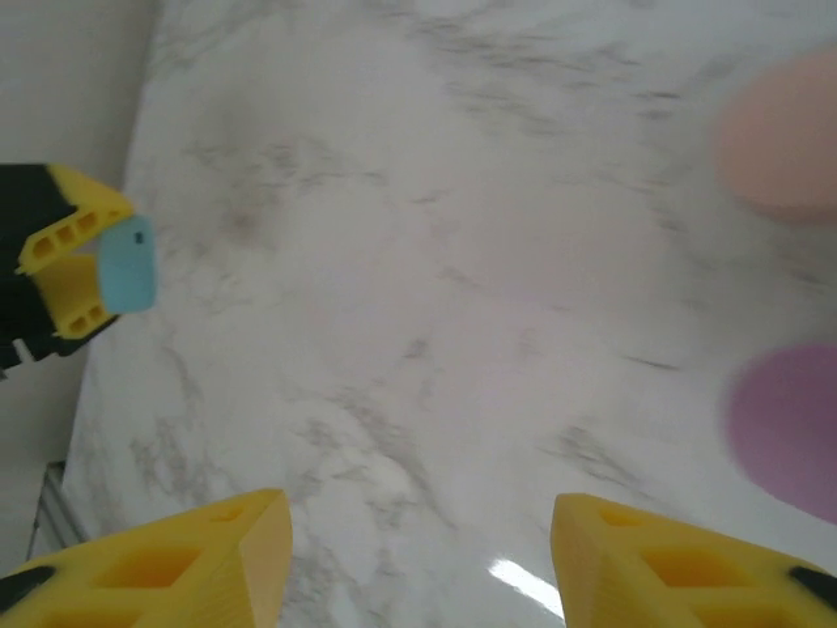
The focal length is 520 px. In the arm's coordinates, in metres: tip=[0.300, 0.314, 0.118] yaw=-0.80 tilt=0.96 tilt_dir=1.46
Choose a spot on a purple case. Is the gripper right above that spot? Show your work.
Purple case: pixel (791, 425)
Spot straight below the gripper: (634, 481)
Gap right in the image ≈ 0.048 m
Gap up in the image ≈ 0.016 m
Image right, in the arm's axes = (cos(yaw), sin(yaw)) = (cos(-0.80), sin(-0.80)) = (0.697, -0.717)
Image up, in the arm's axes = (-sin(yaw), cos(yaw)) = (0.717, 0.697)
Move = gap right × image right + gap up × image up = 0.048 × (0.697, -0.717) + 0.016 × (0.717, 0.697) = (0.045, -0.023) m
Target = tip + move = (0.300, 0.314) + (0.045, -0.023) = (0.345, 0.291) m
Length of the move = √(0.045² + (-0.023)²) = 0.051 m
Lined up (within 0.02 m)? 0.051 ≥ 0.02, so no
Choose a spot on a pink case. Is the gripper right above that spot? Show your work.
Pink case: pixel (782, 138)
Spot straight below the gripper: (634, 481)
Gap right in the image ≈ 0.056 m
Gap up in the image ≈ 0.088 m
Image right, in the arm's axes = (cos(yaw), sin(yaw)) = (cos(-0.80), sin(-0.80)) = (0.697, -0.717)
Image up, in the arm's axes = (-sin(yaw), cos(yaw)) = (0.717, 0.697)
Move = gap right × image right + gap up × image up = 0.056 × (0.697, -0.717) + 0.088 × (0.717, 0.697) = (0.102, 0.021) m
Target = tip + move = (0.300, 0.314) + (0.102, 0.021) = (0.402, 0.335) m
Length of the move = √(0.102² + 0.021²) = 0.104 m
Lined up (within 0.02 m)? 0.104 ≥ 0.02, so no
